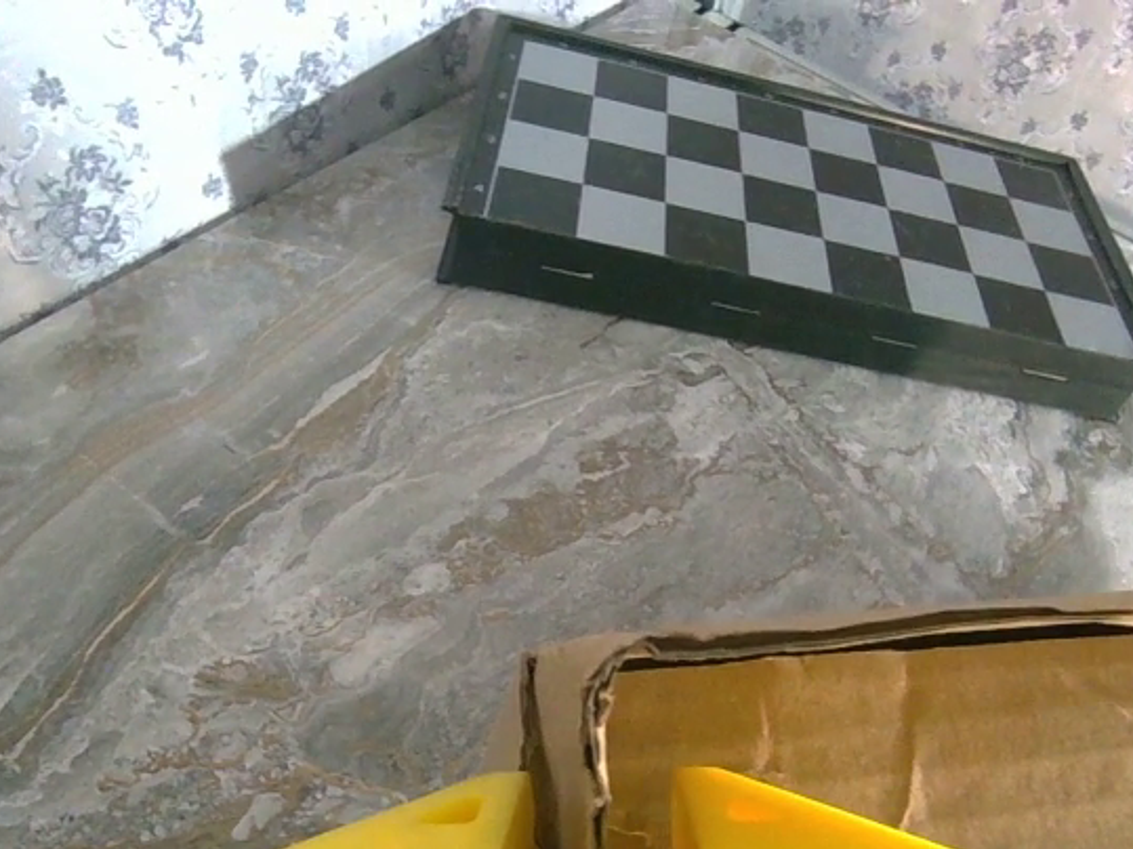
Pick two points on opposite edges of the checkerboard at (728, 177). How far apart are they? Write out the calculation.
True size ~ 32.6 cm
Endpoints: (501, 126), (1104, 262)
Apparent size = sqrt((1104 - 501)**2 + (262 - 126)**2) = 618 px
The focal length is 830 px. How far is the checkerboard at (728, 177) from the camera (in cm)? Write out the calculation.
Distance from the camera = focal length * true size / apparent size = 830 * 32.6 / 618 = 43.8 cm
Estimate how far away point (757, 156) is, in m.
0.43
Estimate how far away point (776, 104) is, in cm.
46.3
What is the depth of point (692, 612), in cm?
31.1
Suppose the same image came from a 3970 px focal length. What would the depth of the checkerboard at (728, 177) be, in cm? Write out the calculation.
Distance from the camera = focal length * true size / apparent size = 3970 * 32.6 / 618 = 209.4 cm
